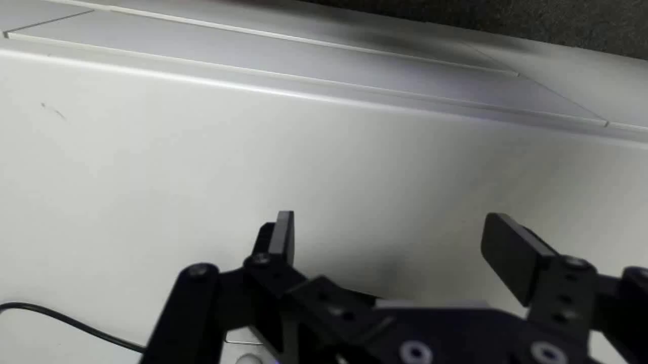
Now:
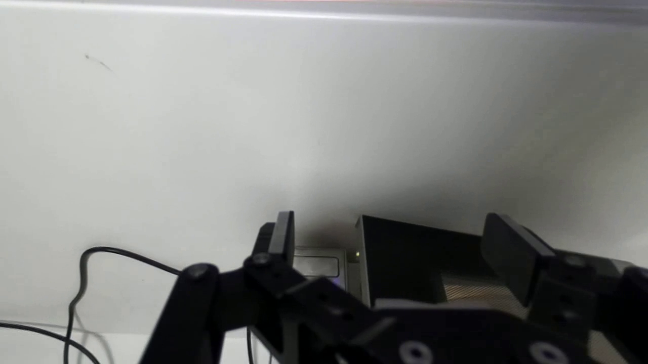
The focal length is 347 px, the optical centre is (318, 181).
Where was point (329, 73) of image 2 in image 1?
[285, 142]
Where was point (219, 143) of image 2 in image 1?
[170, 199]
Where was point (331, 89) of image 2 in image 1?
[286, 157]
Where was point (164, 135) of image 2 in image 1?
[112, 186]
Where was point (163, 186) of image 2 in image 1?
[103, 239]
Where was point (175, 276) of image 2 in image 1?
[100, 339]
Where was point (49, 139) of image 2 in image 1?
out of view
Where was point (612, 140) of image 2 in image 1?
[530, 222]
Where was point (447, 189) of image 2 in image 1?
[390, 257]
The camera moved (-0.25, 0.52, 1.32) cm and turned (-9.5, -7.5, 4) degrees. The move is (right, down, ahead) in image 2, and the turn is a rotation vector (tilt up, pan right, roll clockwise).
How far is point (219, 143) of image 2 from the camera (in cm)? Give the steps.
Match in image 1: (170, 199)
Lens distortion: small
Corrected for the turn = (170, 199) rotated by (9.5, 7.5, -4) degrees = (220, 150)
Shift in y = 150 - 143 = 7 px, too small to triangulate
Estimated depth ≈ 33.3 cm
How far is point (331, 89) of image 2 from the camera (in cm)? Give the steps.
Match in image 1: (286, 157)
Lens distortion: small
Corrected for the turn = (286, 157) rotated by (9.5, 7.5, -4) degrees = (328, 99)
Shift in y = 99 - 89 = 10 px
Pixels from centre = 99 - 181 = -82 px
Depth = (focal length * move down - pixels from centre * move ahead) / shift = (347 * 0.52 - (-82) * 1.32) / 10 = (180.44 - (-108.24)) / 10 = 288.68 / 10 = 28.9 cm
